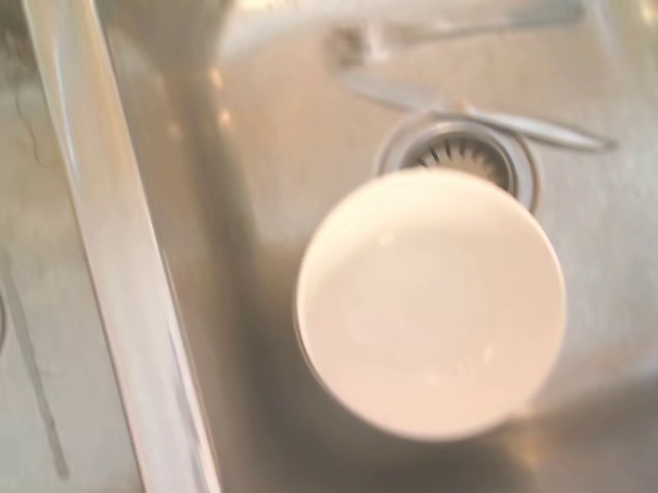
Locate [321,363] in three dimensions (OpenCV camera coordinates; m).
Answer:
(-0.009, 0.065, 0.352)

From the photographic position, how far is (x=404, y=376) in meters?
0.36

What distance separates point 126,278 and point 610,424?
37.3cm

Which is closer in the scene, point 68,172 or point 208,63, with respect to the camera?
point 68,172

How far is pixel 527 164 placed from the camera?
1.524 ft

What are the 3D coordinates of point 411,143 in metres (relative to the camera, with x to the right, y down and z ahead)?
(0.055, -0.079, 0.458)

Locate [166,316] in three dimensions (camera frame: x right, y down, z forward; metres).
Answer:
(-0.072, 0.028, 0.260)

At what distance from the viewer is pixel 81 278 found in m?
0.44

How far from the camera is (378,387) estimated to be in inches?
13.96

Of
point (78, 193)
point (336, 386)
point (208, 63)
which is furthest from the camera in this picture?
point (208, 63)

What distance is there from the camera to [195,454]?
25.7 centimetres

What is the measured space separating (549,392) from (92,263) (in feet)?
1.13

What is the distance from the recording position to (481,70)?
1.519 feet

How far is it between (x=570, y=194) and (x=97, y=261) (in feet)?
1.14

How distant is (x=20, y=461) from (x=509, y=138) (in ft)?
1.38

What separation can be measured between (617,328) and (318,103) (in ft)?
0.92

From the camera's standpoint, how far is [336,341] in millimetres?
360

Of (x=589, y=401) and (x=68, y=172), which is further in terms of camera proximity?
(x=589, y=401)

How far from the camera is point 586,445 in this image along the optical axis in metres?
0.46

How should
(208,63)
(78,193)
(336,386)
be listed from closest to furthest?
(78,193), (336,386), (208,63)

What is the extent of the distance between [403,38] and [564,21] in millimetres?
124

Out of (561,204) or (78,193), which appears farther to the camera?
(561,204)

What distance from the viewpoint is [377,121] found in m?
0.46
